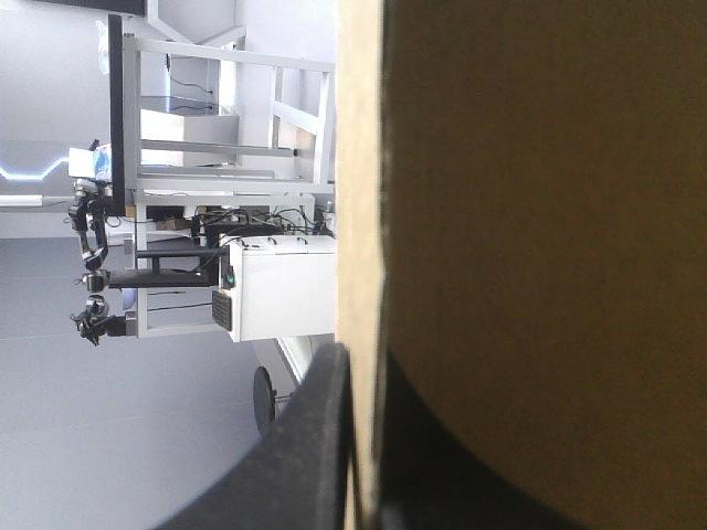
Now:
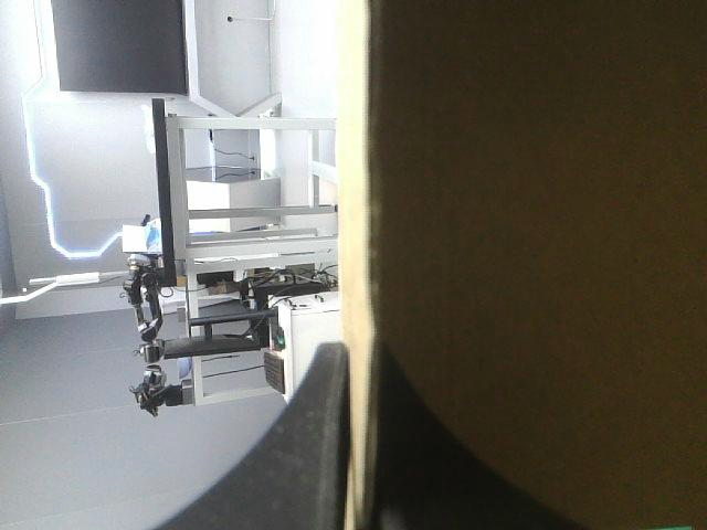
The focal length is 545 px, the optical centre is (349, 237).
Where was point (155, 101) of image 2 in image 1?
[112, 17]
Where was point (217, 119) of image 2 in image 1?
[176, 44]
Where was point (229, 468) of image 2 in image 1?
[169, 400]
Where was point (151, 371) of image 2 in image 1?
[94, 301]
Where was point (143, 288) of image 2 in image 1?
[88, 216]
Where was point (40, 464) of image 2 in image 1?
out of view
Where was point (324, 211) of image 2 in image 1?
[282, 154]
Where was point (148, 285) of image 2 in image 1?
[94, 213]
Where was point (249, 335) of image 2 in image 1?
[197, 272]
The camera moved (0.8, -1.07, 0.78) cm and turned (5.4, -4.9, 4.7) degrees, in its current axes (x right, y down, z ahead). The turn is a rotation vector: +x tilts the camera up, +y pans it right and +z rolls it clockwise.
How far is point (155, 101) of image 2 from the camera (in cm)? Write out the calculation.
In image 1: (112, 17)
Lens distortion: small
Without the rotation = (112, 17) rotated by (-5.4, 4.9, -4.7) degrees = (158, 98)
Parallax in x = 158 - 155 = 3 px, too small to triangulate
Estimated depth: about 197.9 cm
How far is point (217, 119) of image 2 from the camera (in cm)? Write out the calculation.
In image 1: (176, 44)
Lens distortion: small
Without the rotation = (176, 44) rotated by (-5.4, 4.9, -4.7) degrees = (218, 116)
Parallax in y = 116 - 119 = -3 px, too small to triangulate
Estimated depth: about 222.6 cm
